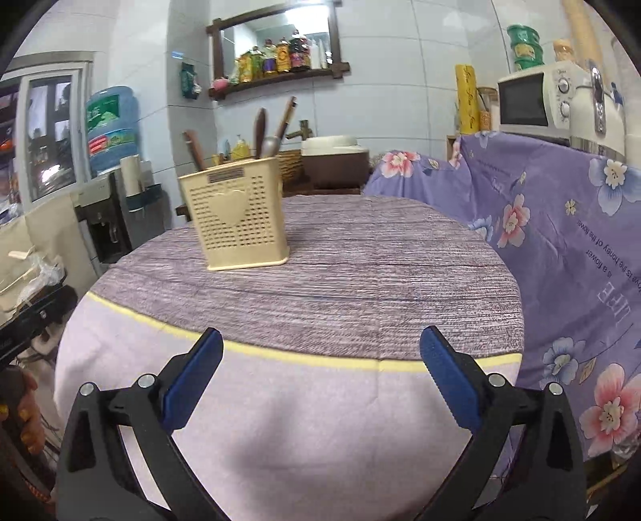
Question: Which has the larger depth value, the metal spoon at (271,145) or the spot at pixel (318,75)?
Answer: The spot at pixel (318,75).

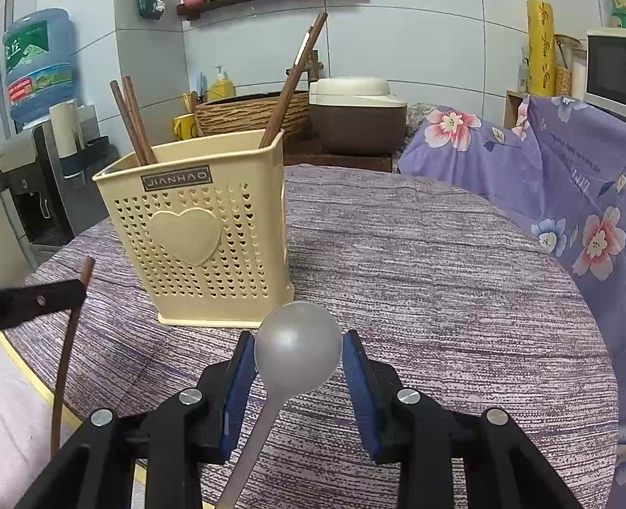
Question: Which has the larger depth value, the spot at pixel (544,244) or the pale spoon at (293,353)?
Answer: The spot at pixel (544,244).

